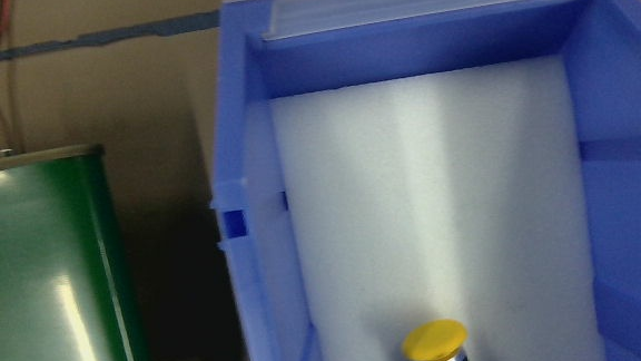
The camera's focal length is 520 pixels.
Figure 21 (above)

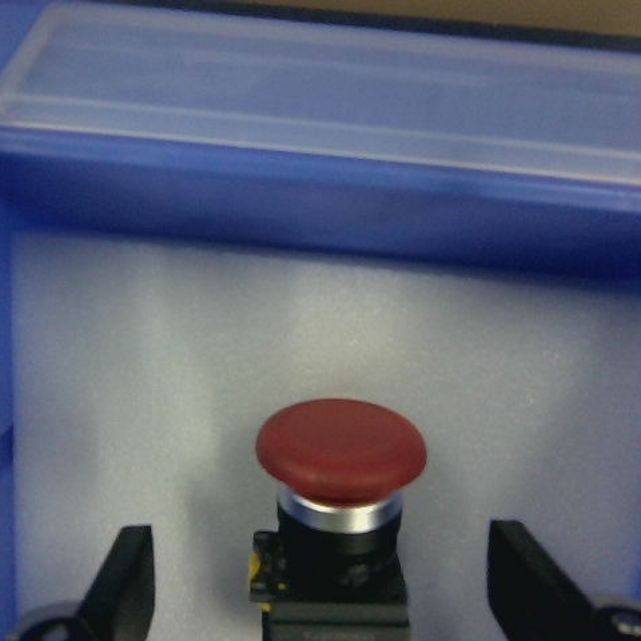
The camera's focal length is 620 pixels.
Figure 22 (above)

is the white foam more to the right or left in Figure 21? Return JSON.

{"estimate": "right"}

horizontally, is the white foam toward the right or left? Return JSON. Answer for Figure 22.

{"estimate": "left"}

